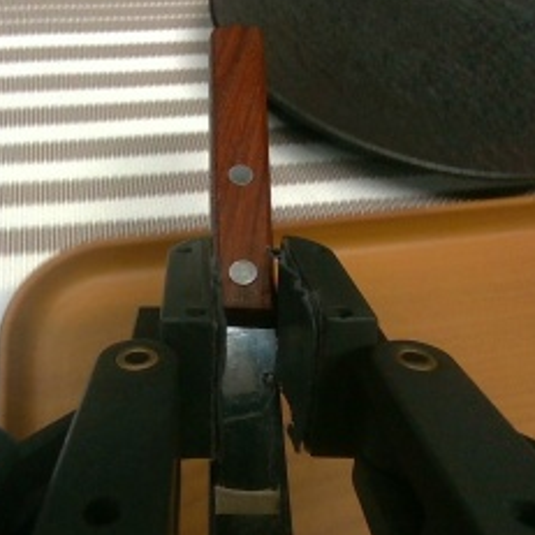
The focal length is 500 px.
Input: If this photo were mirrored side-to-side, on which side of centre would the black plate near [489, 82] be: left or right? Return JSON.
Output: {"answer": "left"}
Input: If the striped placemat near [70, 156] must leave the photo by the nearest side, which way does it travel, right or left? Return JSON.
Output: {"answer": "left"}
